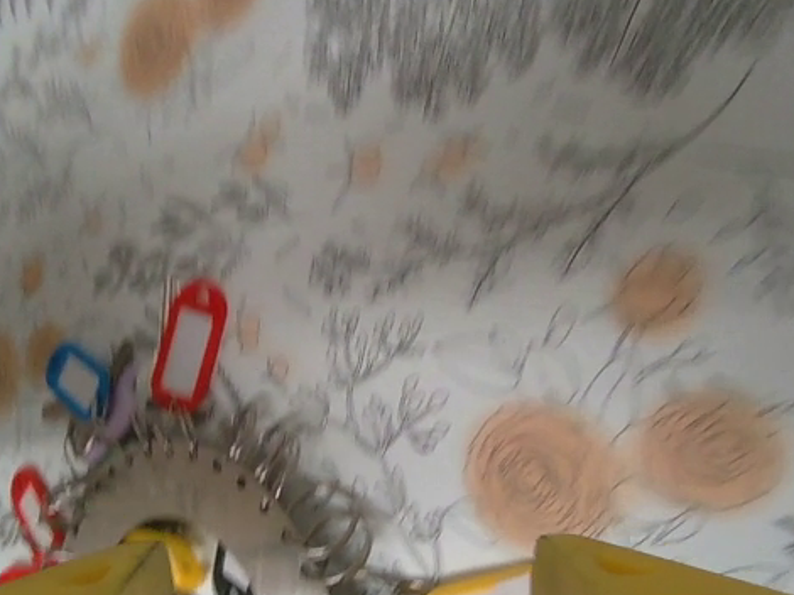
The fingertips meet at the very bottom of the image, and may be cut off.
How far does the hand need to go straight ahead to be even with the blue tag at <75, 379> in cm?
17.3 cm

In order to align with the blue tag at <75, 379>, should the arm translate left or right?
Left

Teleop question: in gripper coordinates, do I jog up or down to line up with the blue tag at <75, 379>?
Down

